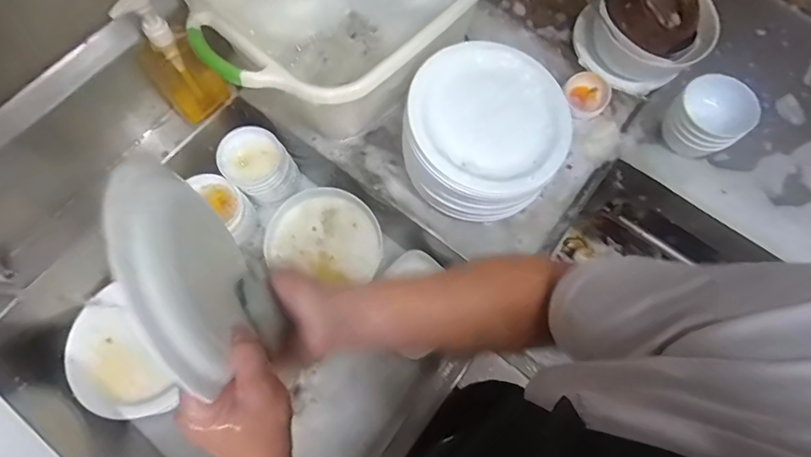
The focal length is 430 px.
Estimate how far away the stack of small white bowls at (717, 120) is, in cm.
66.2
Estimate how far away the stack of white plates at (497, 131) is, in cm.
63.8
